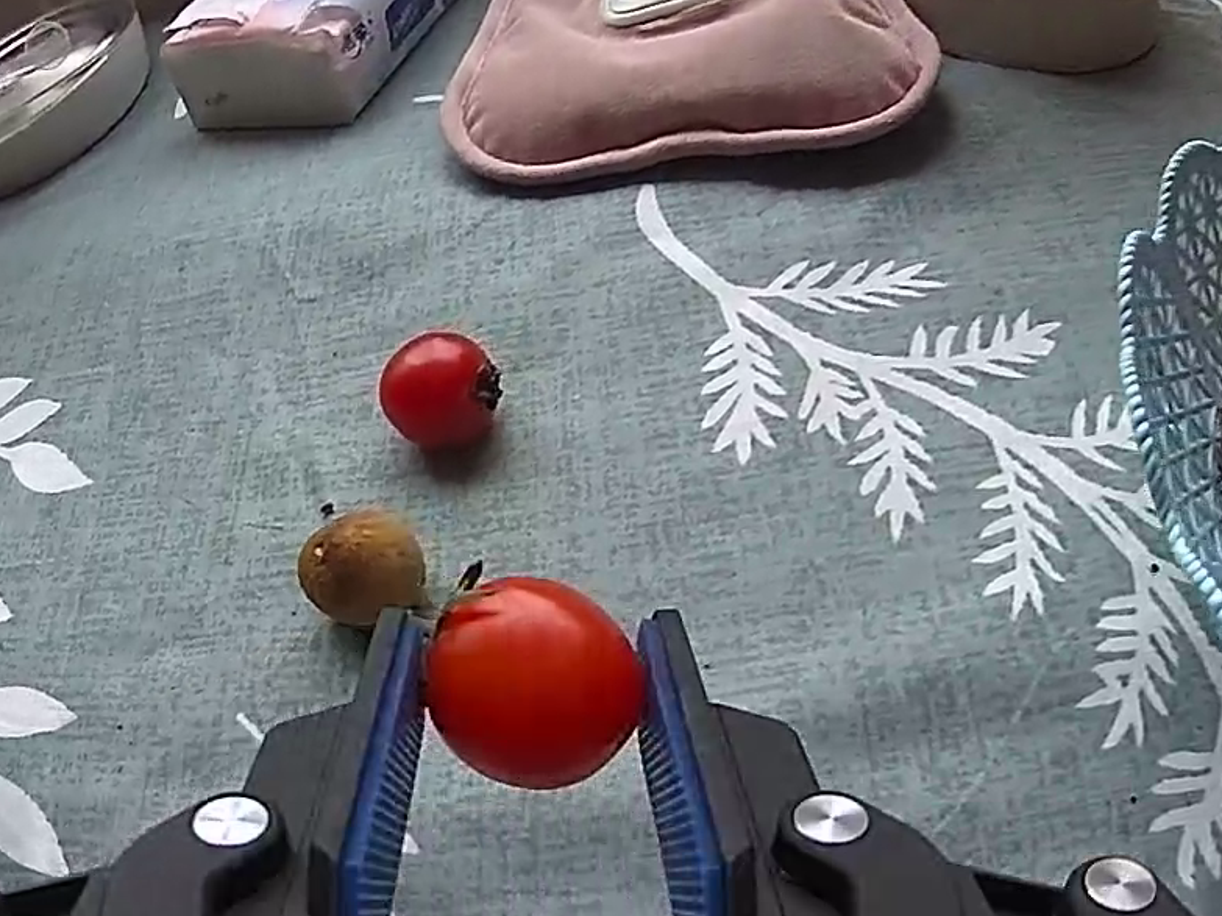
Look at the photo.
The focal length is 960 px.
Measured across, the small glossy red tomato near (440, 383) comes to 3.0 cm.
